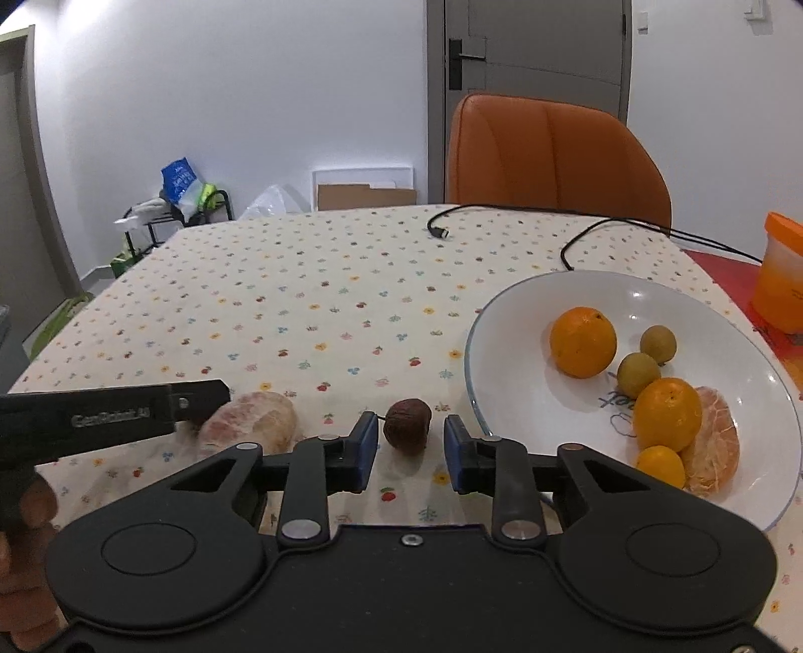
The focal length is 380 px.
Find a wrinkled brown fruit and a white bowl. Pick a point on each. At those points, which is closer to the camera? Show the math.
Wrinkled brown fruit: pixel (408, 426), depth ≈ 16.7 cm
White bowl: pixel (527, 402), depth ≈ 18.7 cm
Depths: 16.7 < 18.7
Closer to the camera: wrinkled brown fruit
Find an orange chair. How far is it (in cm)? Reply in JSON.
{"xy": [552, 156], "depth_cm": 57.0}
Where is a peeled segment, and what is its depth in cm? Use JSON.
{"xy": [715, 447], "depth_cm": 13.4}
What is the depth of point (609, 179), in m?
0.575
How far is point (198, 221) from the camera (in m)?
1.540
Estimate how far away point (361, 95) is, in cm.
133.6
